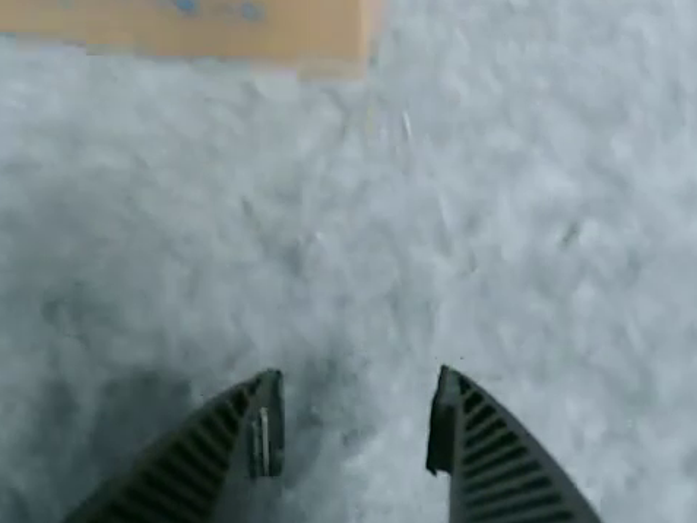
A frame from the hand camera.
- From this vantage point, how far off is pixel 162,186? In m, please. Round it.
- It's 0.21 m away.
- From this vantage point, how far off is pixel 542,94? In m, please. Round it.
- It's 0.22 m away.
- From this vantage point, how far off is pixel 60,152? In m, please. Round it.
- It's 0.22 m away.
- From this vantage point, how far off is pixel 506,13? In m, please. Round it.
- It's 0.25 m away.
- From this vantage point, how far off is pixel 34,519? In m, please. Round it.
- It's 0.16 m away.
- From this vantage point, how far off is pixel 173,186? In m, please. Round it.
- It's 0.21 m away.
